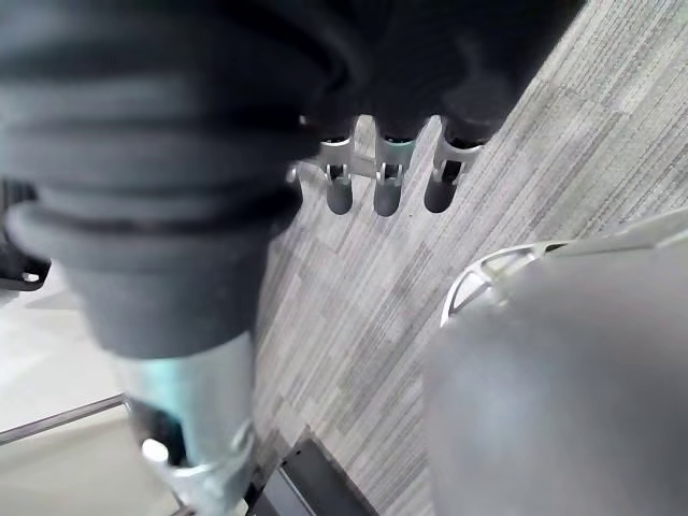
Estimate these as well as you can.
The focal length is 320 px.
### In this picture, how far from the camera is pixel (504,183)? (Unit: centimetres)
55.3 cm

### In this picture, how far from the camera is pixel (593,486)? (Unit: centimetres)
10.5 cm

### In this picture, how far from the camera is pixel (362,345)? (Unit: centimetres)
73.5 cm

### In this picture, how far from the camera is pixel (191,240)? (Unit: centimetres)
5.3 cm

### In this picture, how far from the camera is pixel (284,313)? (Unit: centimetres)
85.4 cm

